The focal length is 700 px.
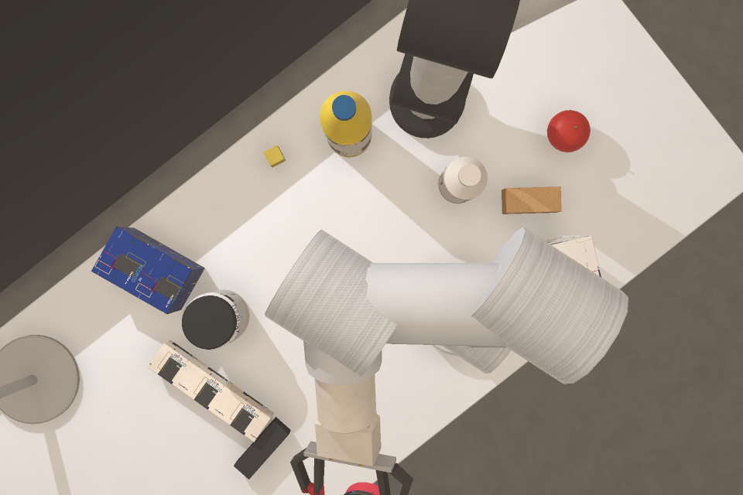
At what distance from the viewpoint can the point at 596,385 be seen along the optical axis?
199.2cm

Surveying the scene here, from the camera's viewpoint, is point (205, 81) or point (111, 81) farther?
point (205, 81)

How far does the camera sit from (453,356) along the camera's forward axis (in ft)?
3.539

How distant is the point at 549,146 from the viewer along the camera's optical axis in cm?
107.9

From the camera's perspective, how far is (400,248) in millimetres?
1079

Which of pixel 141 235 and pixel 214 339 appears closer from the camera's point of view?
pixel 214 339

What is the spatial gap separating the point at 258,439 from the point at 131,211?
1144 mm

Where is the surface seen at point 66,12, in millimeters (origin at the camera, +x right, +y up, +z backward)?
(-455, 350, -1038)

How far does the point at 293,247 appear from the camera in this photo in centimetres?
107.9

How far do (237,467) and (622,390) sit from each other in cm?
131.8

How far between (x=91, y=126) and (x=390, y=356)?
825mm

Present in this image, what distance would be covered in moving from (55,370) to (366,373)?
61.2 centimetres

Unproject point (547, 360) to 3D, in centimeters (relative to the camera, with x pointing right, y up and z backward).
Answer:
(15.7, -10.0, -62.1)

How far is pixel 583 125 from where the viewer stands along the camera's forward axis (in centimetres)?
102.4

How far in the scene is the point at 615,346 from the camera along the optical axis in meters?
1.992

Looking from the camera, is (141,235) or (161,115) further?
(161,115)

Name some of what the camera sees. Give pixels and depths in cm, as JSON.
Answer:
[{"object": "box", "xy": [148, 269], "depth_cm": 100.2}, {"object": "jar", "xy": [215, 319], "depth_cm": 97.5}]

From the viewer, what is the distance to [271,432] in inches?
41.41
